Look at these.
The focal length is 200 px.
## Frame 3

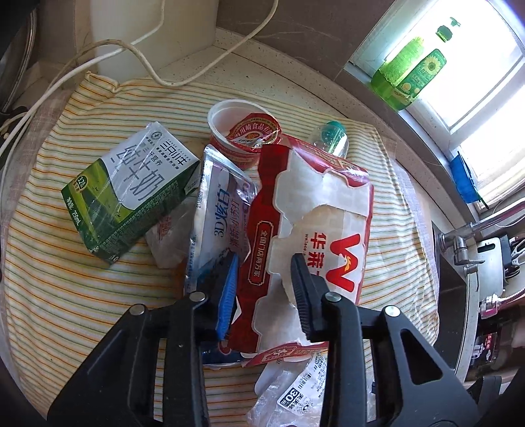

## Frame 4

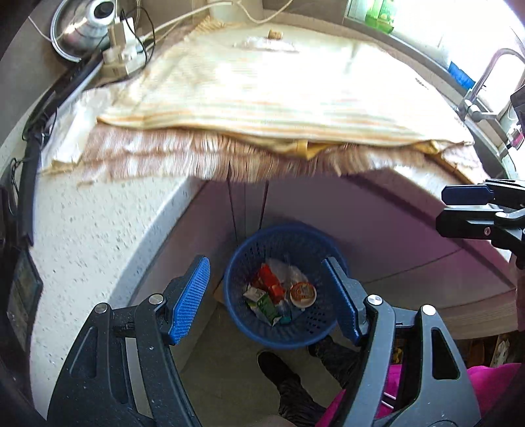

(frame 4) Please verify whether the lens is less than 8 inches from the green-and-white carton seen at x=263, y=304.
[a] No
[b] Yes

a

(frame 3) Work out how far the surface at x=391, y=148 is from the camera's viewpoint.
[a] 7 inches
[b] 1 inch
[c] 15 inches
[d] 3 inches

c

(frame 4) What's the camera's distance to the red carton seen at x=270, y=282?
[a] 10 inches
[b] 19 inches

b

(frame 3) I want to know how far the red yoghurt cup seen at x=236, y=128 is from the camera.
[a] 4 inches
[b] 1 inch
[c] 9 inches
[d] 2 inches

c

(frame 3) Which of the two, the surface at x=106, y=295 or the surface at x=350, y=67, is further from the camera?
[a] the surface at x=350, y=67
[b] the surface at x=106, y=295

a

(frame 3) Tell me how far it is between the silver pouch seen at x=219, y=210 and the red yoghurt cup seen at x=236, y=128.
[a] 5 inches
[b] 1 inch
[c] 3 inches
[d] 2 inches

a

